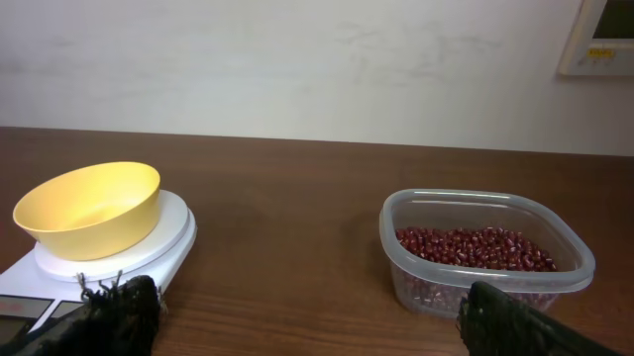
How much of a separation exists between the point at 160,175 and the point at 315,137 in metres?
0.284

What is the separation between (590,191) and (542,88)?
7.36 inches

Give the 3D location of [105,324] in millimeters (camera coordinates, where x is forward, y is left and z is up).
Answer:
(72, 47, -33)

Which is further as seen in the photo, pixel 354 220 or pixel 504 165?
pixel 504 165

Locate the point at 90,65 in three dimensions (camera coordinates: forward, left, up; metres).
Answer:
(0.610, 0.428, 0.214)

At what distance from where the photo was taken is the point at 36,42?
0.601 m

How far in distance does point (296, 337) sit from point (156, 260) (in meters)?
0.153

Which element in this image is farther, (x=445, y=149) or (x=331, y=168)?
(x=445, y=149)

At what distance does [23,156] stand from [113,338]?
685mm

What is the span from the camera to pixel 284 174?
0.514 metres

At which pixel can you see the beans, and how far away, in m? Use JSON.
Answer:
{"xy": [475, 246], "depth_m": 0.296}

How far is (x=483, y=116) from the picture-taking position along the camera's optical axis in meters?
0.576

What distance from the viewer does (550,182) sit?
19.55 inches

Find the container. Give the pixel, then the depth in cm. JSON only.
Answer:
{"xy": [416, 287], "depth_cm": 26.4}

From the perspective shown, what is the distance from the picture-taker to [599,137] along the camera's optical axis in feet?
1.876

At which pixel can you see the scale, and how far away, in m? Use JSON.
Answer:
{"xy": [169, 246], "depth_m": 0.317}

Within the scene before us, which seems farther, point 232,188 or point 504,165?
point 504,165

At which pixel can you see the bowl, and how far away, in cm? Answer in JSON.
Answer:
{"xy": [89, 207], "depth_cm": 34.6}

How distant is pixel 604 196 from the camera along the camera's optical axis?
1.519 feet

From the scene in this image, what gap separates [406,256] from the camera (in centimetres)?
24.8

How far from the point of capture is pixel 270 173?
1.697ft
